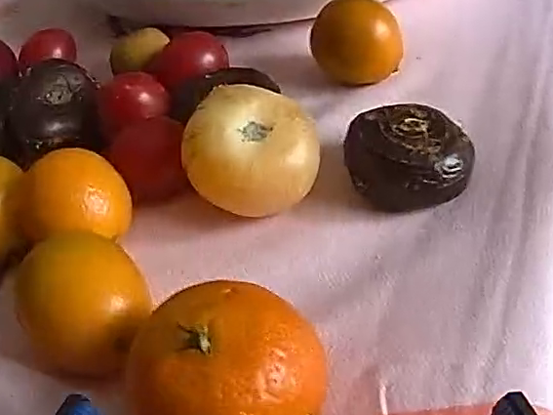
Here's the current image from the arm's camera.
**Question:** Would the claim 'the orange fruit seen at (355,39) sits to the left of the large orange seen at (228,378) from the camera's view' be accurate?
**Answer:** no

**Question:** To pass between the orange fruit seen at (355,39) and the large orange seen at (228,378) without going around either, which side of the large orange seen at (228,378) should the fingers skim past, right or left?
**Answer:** right

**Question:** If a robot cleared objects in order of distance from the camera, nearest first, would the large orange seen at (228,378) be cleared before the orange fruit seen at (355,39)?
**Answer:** yes

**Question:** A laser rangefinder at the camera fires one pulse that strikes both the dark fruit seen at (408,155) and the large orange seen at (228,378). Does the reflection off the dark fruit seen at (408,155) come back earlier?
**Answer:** no

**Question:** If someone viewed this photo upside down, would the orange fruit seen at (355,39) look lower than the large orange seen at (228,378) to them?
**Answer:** yes

